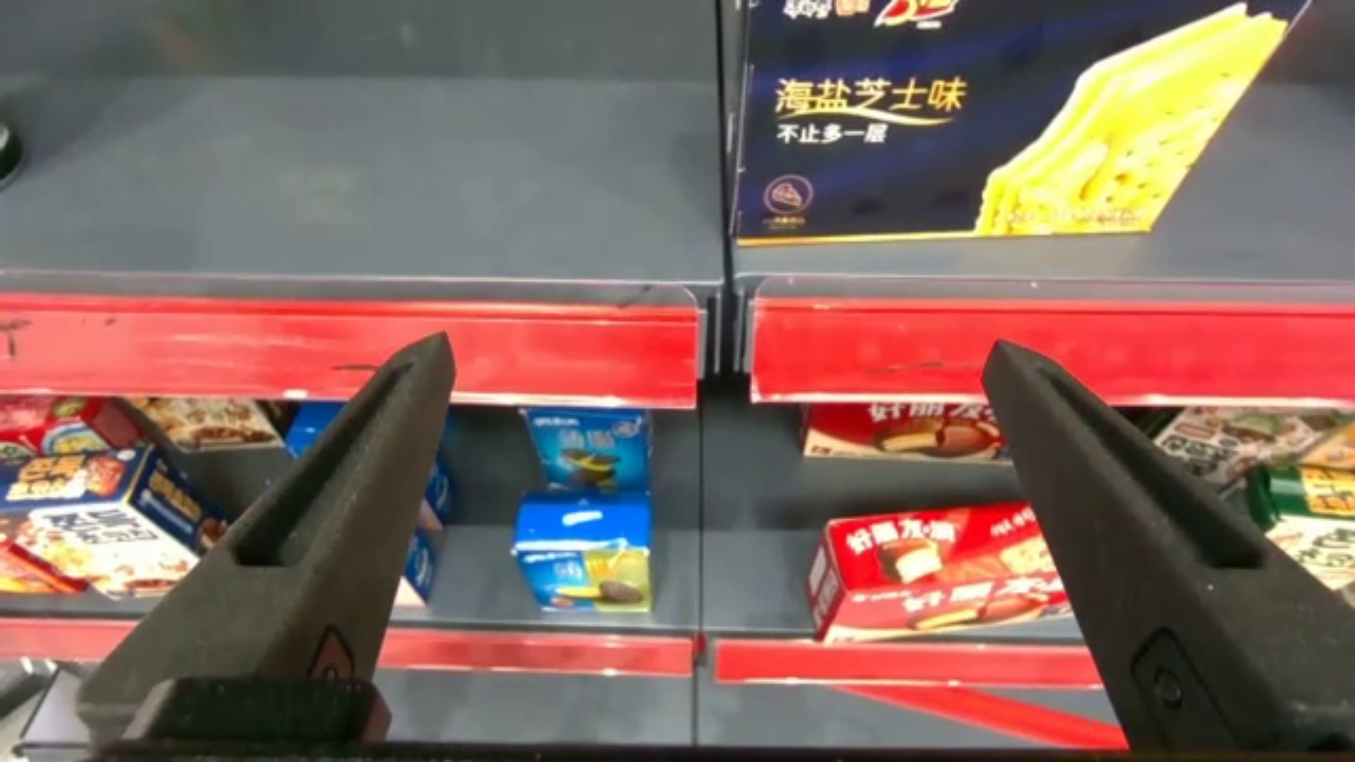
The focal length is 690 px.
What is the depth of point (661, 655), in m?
0.603
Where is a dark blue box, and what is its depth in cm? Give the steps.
Position in the image: (996, 117)
Opposite edges: (744, 121), (1222, 121)
Size in the image = 1222 - 744 = 478 px
Physical size ~ 15.8 cm
Depth = focal length * physical size / size in the image = 690 * 15.8 / 478 = 22.8 cm
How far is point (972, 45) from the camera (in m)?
0.206
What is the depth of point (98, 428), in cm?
60.4
